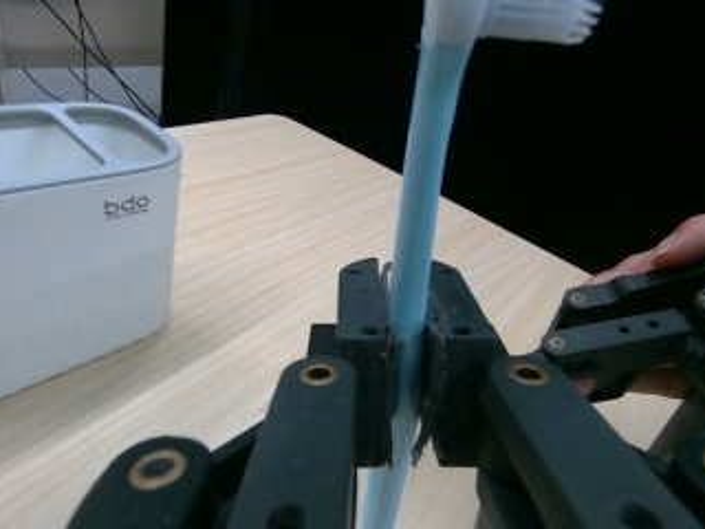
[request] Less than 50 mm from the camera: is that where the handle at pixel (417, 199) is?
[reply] no
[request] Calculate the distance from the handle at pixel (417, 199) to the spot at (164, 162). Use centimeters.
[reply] 17.4
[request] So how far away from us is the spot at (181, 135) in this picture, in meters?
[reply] 0.526
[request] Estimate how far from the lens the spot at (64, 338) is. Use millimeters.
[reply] 231
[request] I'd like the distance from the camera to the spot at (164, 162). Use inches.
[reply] 8.7
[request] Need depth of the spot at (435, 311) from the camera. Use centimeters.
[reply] 8.8
